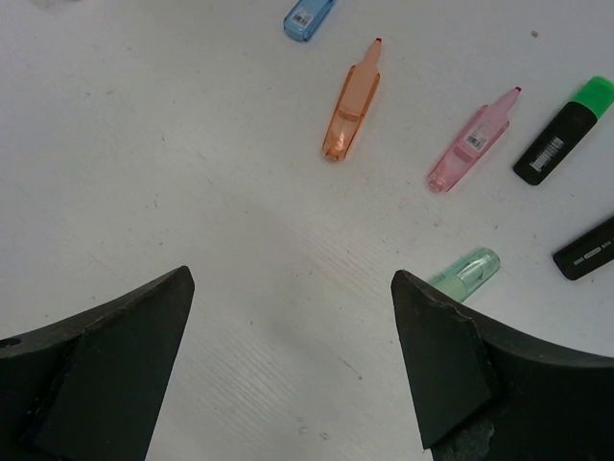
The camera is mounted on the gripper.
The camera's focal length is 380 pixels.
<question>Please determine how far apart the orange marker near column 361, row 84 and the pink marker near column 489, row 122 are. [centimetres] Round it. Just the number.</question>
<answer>11</answer>
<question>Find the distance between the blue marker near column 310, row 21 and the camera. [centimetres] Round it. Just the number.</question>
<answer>32</answer>
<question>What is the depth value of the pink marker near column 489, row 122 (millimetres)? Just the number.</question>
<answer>300</answer>
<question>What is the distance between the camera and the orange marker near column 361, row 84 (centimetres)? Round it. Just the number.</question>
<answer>31</answer>
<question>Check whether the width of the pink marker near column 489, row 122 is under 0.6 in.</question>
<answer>Nope.</answer>
